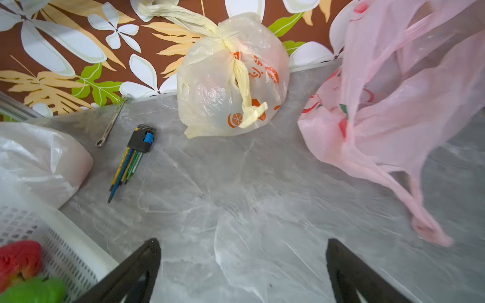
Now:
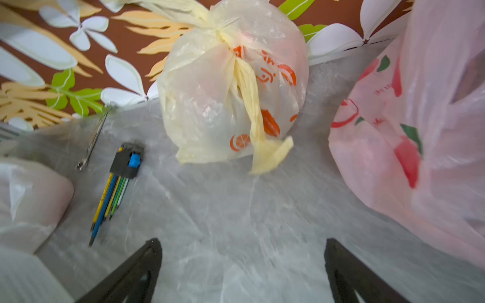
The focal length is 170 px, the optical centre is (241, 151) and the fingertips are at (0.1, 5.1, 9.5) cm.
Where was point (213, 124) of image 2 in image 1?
[216, 103]
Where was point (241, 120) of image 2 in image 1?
[237, 102]
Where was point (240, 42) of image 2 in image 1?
[238, 49]
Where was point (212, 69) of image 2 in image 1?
[217, 65]
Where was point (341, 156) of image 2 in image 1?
[305, 130]
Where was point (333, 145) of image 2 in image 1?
[300, 123]
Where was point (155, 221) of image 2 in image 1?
[164, 184]
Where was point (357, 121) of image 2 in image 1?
[318, 106]
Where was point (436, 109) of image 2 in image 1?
[355, 92]
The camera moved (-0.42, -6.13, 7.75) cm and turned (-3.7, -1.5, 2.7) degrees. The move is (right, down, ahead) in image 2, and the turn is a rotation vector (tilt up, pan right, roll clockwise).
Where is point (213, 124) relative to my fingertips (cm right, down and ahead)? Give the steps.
Same point in image 1: (216, 103)
Lens distortion: small, but non-square pixels can throw off triangulation
Depth ≈ 20.5 cm
Right of the camera ≈ -3.3 cm
Down from the camera ≈ -3.0 cm
Offset = (right, down, depth) - fingertips = (-3.3, -3.0, 20.5) - (0.1, 5.1, 9.5) = (-3.4, -8.1, 11.0) cm
Would closing now pinch that exact spot? no
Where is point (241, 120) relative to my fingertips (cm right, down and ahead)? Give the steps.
Same point in image 1: (237, 102)
Lens distortion: small, but non-square pixels can throw off triangulation
Depth ≈ 20.9 cm
Right of the camera ≈ 0.1 cm
Down from the camera ≈ -3.5 cm
Offset = (right, down, depth) - fingertips = (0.1, -3.5, 20.9) - (0.1, 5.1, 9.5) = (0.0, -8.6, 11.4) cm
Would closing now pinch that exact spot? no
